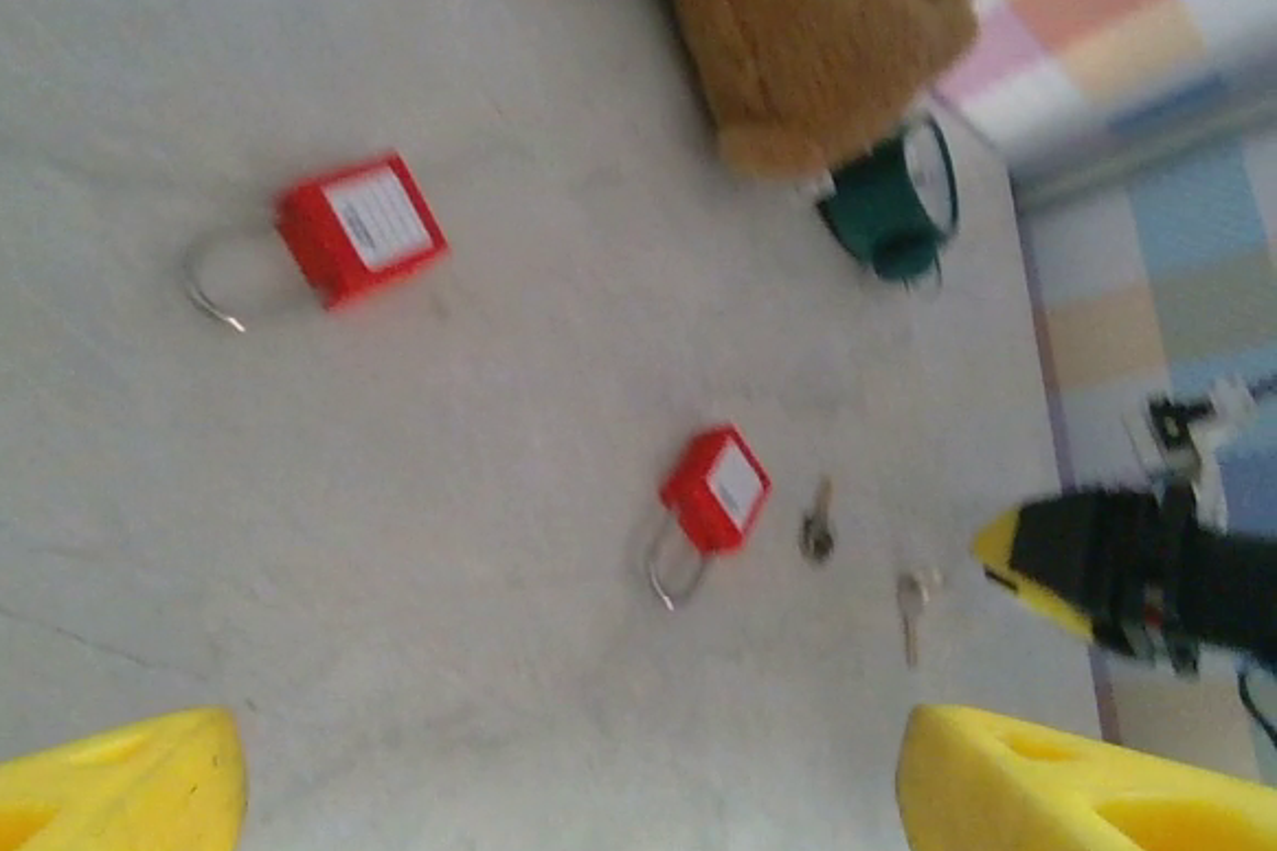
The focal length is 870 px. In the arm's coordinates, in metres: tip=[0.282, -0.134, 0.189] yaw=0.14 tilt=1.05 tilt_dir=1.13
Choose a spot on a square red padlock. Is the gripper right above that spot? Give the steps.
Square red padlock: at (360, 231)
Spot straight below the gripper: (88, 752)
Offset right in the image ≈ 0.046 m
Offset up in the image ≈ 0.155 m
Image right, in the arm's axes = (cos(yaw), sin(yaw)) = (cos(0.14), sin(0.14)) = (0.990, 0.140)
Image up, in the arm's axes = (-sin(yaw), cos(yaw)) = (-0.140, 0.990)
Move = offset right × image right + offset up × image up = 0.046 × (0.990, 0.140) + 0.155 × (-0.140, 0.990) = (0.024, 0.160) m
Goal = tip + move = (0.282, -0.134) + (0.024, 0.160) = (0.306, 0.026) m
Length of the move = √(0.024² + 0.160²) = 0.162 m
Lined up (within 0.02 m)? 0.162 ≥ 0.02, so no
